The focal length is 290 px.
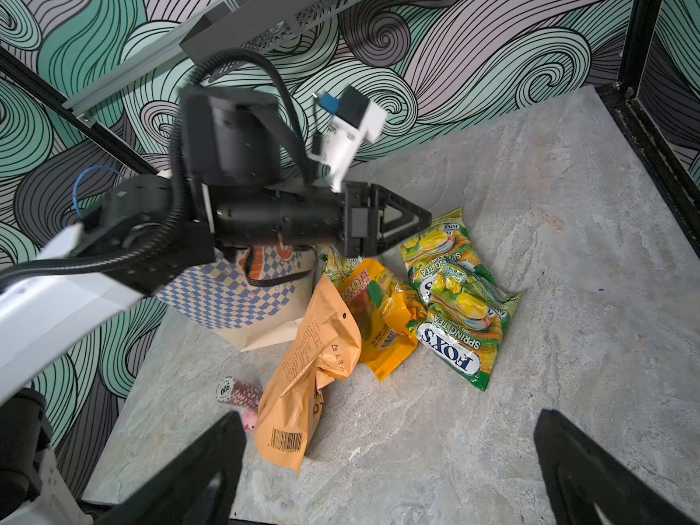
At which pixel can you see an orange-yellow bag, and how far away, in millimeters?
(379, 318), 466 millimeters

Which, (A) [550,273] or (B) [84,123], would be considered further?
(B) [84,123]

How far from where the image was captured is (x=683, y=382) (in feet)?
0.937

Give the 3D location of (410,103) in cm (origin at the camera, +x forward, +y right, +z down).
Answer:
(67.0, 14.5, -34.6)

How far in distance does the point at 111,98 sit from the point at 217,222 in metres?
0.775

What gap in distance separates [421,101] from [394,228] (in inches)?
18.86

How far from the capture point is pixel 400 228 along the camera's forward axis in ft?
1.044

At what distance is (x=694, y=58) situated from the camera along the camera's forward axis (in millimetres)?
369

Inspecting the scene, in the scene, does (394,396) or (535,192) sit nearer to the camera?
(394,396)

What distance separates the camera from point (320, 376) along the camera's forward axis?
17.24 inches

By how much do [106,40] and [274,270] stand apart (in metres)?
0.604

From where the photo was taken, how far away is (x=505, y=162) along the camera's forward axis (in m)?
0.557

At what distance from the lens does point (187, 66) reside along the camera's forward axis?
0.697 meters

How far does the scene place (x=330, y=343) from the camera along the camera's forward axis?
40.9cm

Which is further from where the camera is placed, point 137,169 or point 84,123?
point 137,169

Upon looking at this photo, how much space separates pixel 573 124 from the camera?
1.709 feet

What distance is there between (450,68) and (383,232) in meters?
0.492

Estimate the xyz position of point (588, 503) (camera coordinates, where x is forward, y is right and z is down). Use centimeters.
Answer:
(6.7, 5.9, 5.6)
